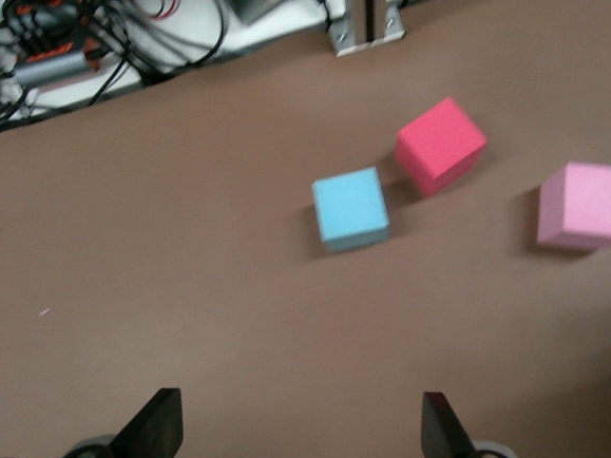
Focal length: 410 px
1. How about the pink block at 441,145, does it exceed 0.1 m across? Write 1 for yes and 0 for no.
0
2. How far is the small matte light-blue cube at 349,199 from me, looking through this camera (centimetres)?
About 38.7 cm.
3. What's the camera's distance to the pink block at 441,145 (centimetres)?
About 38.6 cm from the camera.
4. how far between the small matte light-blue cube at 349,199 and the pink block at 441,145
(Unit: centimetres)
The distance is about 10.1 cm.
